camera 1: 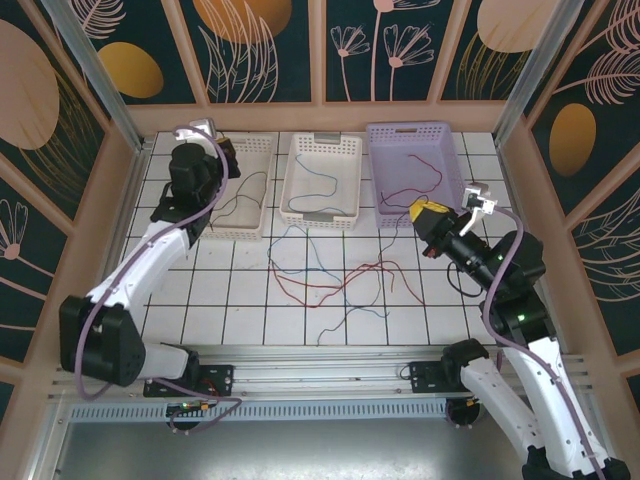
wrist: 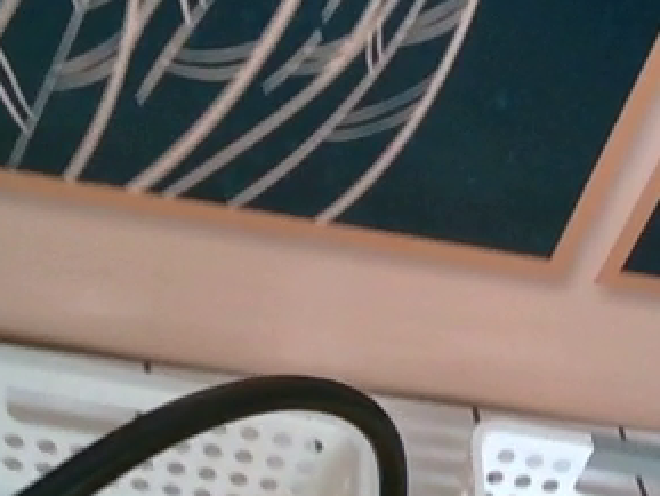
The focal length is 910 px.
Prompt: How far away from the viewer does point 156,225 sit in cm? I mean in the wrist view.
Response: 47.2 centimetres.

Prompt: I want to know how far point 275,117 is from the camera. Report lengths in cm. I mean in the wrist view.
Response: 43.7 centimetres.

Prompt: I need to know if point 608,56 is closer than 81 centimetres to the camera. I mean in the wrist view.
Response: Yes.

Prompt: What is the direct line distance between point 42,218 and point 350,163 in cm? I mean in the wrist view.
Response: 15.9 centimetres.

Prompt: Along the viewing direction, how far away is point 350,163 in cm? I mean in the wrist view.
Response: 45.6 centimetres.

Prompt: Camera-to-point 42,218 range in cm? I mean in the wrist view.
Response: 46.6 centimetres.

